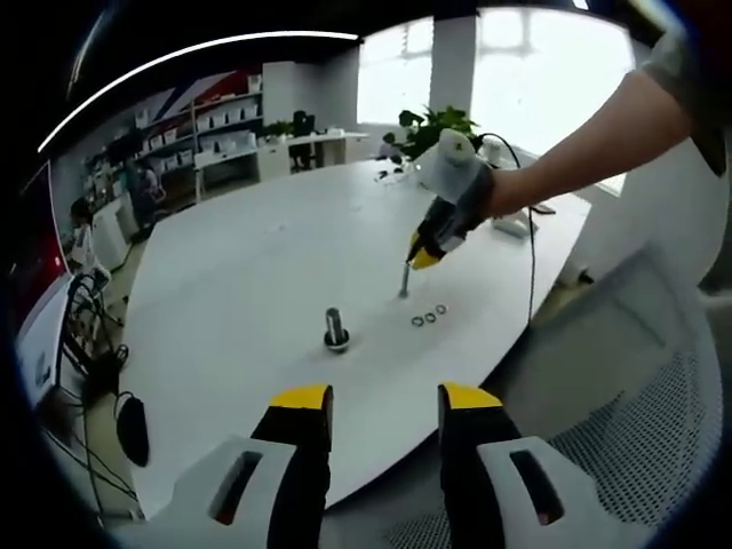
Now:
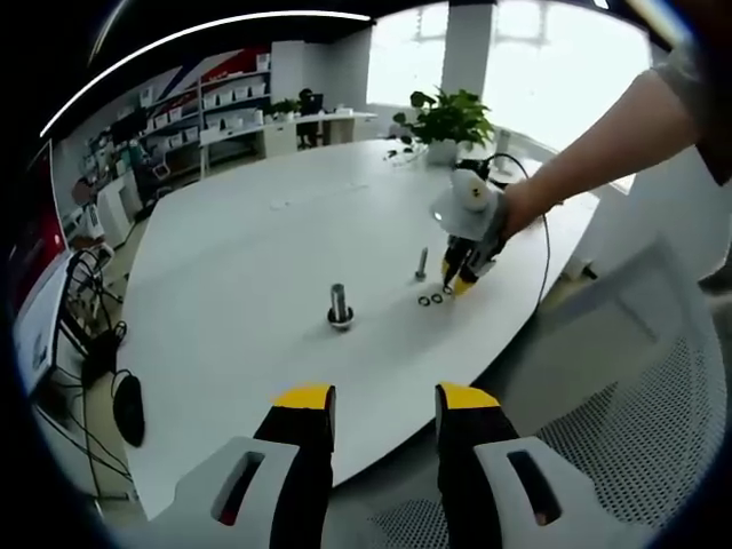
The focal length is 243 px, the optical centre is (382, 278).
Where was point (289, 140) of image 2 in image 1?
[283, 162]
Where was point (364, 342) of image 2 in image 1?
[360, 362]
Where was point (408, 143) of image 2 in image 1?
[399, 163]
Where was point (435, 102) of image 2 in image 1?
[423, 120]
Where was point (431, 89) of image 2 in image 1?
[419, 108]
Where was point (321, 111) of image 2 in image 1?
[313, 132]
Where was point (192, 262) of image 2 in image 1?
[190, 286]
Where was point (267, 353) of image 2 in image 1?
[265, 375]
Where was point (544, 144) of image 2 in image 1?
[535, 154]
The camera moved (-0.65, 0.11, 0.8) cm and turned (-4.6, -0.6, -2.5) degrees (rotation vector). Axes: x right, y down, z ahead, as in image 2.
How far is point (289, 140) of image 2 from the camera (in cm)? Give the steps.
Match in image 1: (283, 162)
Lens distortion: too large to triangulate
Depth ~ 246.0 cm
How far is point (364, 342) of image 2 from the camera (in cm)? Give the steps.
Match in image 1: (360, 362)
Lens distortion: small
Without the rotation = (360, 362) rotated by (4.6, 0.6, 2.5) degrees = (360, 340)
Shift in x = 360 - 364 = -4 px, too small to triangulate
Depth ~ 31.5 cm
